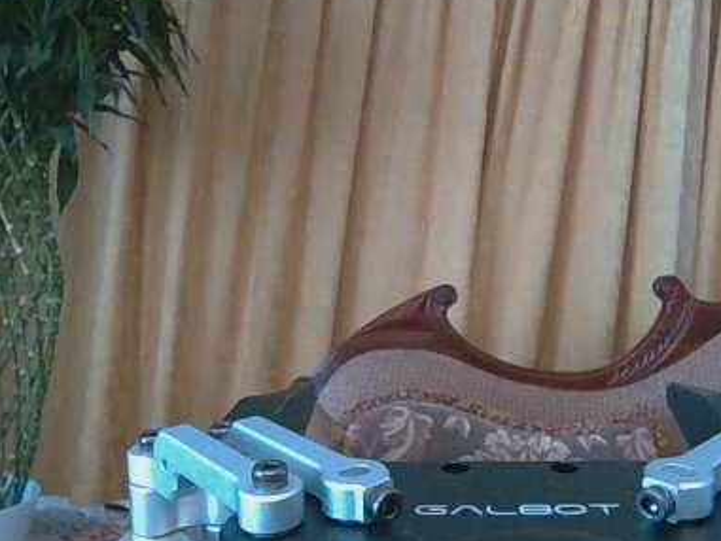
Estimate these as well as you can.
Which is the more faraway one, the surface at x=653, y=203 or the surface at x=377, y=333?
surface at x=653, y=203
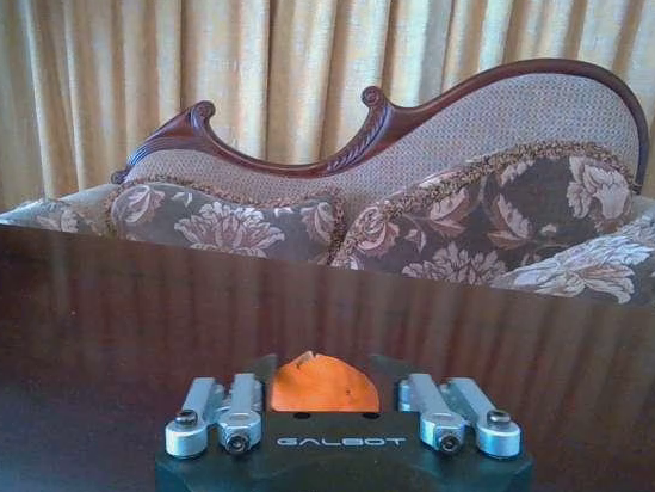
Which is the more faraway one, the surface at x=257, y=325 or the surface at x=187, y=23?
surface at x=187, y=23
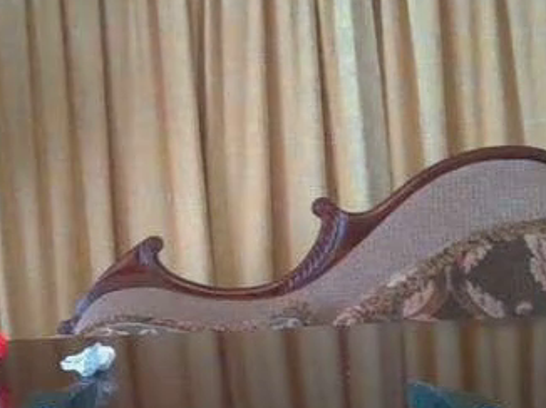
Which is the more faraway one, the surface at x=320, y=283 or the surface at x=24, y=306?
surface at x=24, y=306
